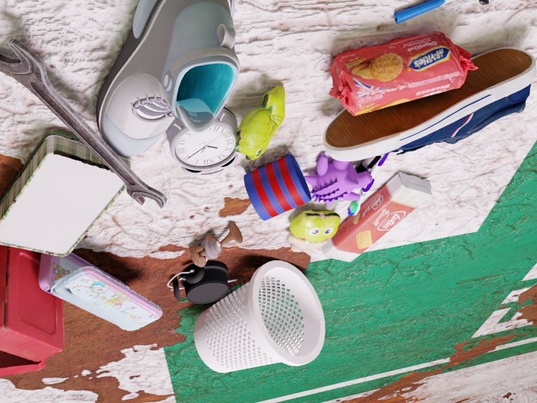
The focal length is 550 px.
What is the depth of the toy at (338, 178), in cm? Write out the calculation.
Edge pixels: (304, 178), (372, 178)
Real size parallel to the image plane ≈ 10.5 cm
Size in the image = 372 − 304 = 68 px
Depth = focal length × real size ÷ size in the image = 550 × 10.5 ÷ 68 = 84.9 cm
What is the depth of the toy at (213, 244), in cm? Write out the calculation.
Edge pixels: (191, 260), (239, 229)
Real size parallel to the image plane ≈ 9.5 cm
Size in the image = √((239 − 191)² + (260 − 229)²) = 57 px
Depth = focal length × real size ÷ size in the image = 550 × 9.5 ÷ 57 = 91.7 cm
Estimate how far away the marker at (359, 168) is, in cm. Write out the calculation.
Edge pixels: (385, 155), (347, 210)
Real size parallel to the image plane ≈ 10.9 cm
Size in the image = √((385 − 347)² + (210 − 155)²) = 67 px
Depth = focal length × real size ÷ size in the image = 550 × 10.9 ÷ 67 = 89.5 cm
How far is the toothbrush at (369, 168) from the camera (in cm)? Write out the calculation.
Edge pixels: (385, 153), (351, 215)
Real size parallel to the image plane ≈ 11.7 cm
Size in the image = √((385 − 351)² + (215 − 153)²) = 71 px
Depth = focal length × real size ÷ size in the image = 550 × 11.7 ÷ 71 = 90.6 cm
